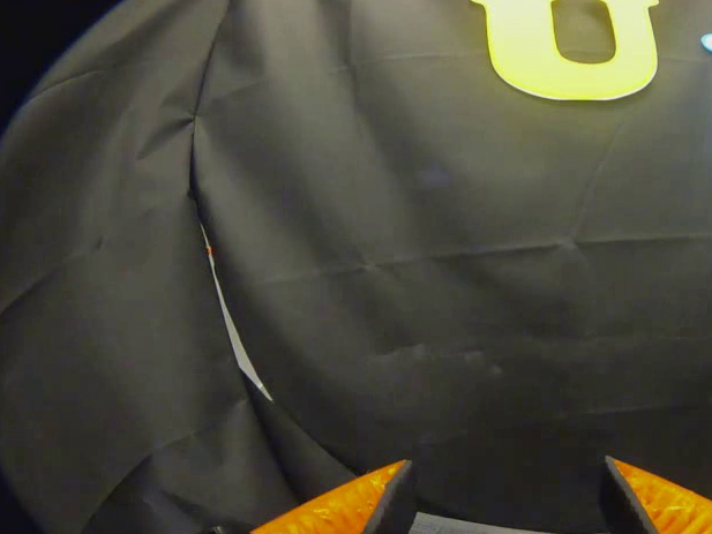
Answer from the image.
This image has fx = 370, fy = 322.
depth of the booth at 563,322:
50.3 cm
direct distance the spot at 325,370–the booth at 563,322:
40.1 cm
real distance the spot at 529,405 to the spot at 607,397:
14.4 cm
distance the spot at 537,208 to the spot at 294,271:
37.8 cm
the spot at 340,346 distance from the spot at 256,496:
34.8 cm
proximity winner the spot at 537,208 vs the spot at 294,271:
the spot at 537,208
